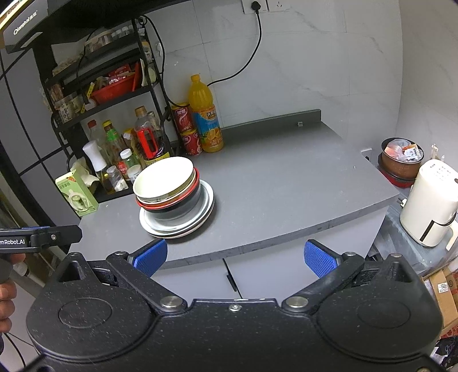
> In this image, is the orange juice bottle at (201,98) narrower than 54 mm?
No.
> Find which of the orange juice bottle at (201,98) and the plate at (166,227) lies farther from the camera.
The orange juice bottle.
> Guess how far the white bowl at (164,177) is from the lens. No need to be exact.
Approximately 0.47 m.
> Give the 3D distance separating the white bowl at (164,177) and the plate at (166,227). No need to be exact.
Approximately 0.11 m.
